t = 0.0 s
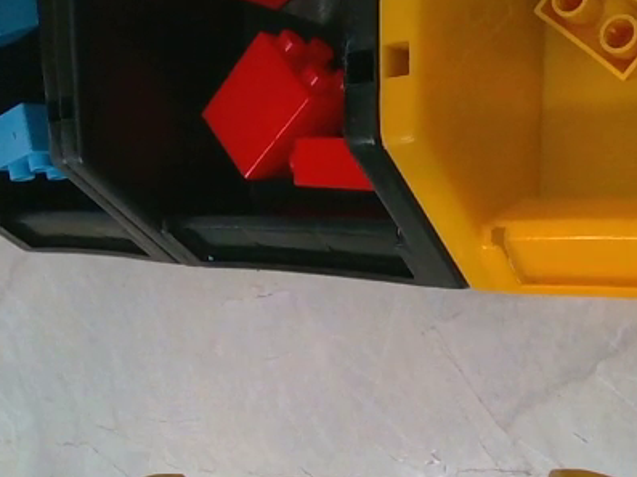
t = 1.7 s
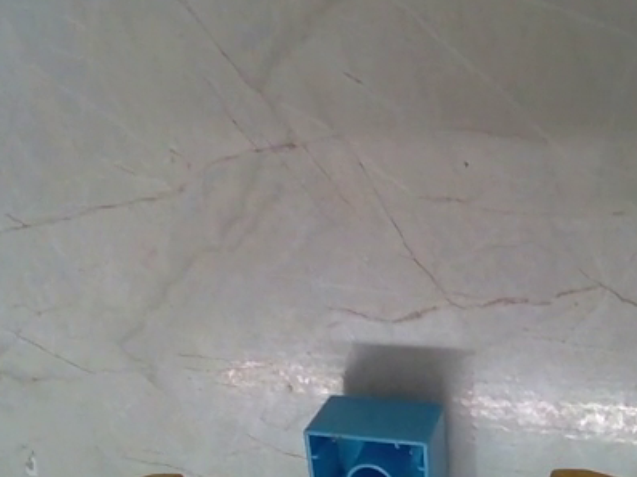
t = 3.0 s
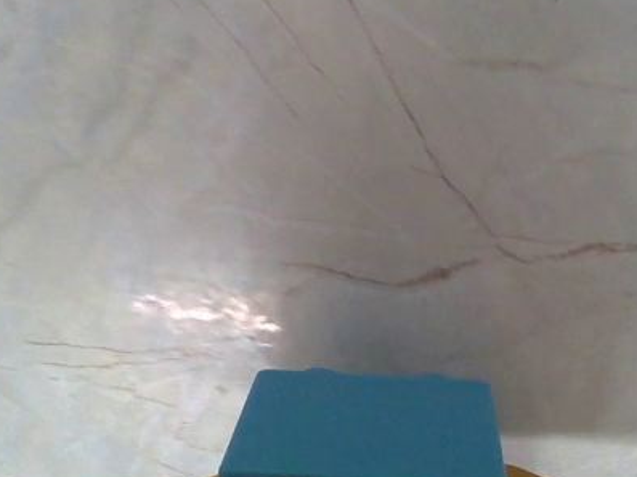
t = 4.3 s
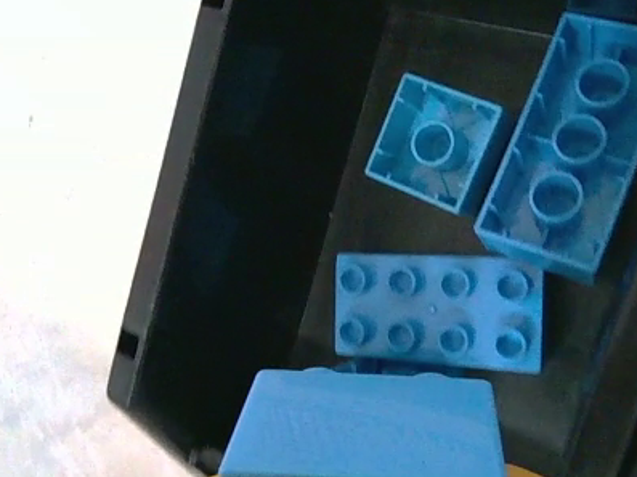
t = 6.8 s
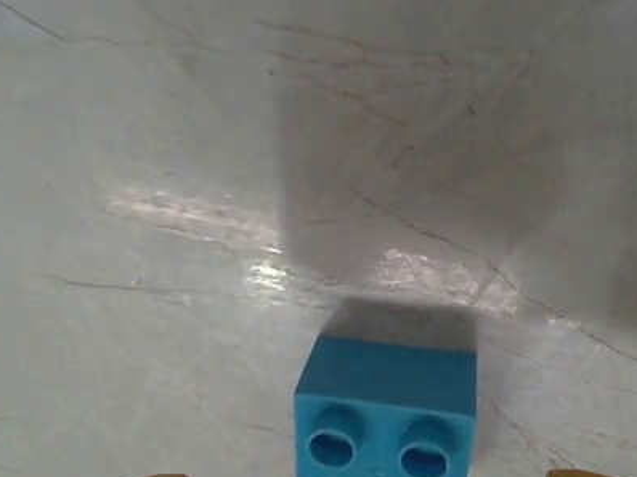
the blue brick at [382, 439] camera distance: 0.11m
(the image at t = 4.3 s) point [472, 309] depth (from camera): 0.18m
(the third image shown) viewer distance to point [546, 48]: 0.08m
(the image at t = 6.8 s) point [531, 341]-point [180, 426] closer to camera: point [531, 341]
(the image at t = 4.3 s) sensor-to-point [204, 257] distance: 0.17m
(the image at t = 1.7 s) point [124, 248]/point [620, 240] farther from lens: point [124, 248]
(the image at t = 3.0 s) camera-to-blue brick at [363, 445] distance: 0.07m
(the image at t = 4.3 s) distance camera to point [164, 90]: 0.26m
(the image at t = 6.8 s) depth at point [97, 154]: 0.12m
